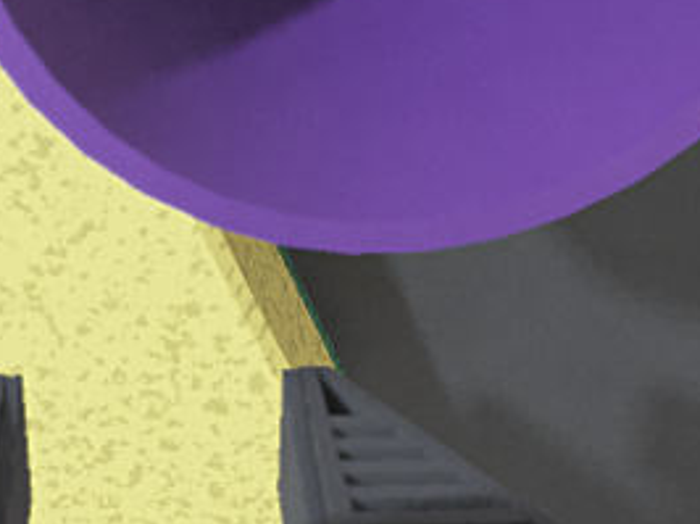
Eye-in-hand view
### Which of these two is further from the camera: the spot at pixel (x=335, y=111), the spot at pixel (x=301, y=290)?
Between the spot at pixel (x=335, y=111) and the spot at pixel (x=301, y=290), the one lying at greater depth is the spot at pixel (x=301, y=290).

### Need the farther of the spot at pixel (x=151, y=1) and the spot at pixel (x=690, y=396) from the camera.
Of the spot at pixel (x=151, y=1) and the spot at pixel (x=690, y=396), the more distant from the viewpoint is the spot at pixel (x=690, y=396).

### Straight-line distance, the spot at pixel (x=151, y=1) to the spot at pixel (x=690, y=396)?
Straight-line distance, the spot at pixel (x=151, y=1) to the spot at pixel (x=690, y=396): 15.3 cm.

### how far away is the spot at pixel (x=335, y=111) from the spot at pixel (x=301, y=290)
Measured in 3D, the distance from the spot at pixel (x=301, y=290) to the spot at pixel (x=335, y=111) is 9.7 cm.

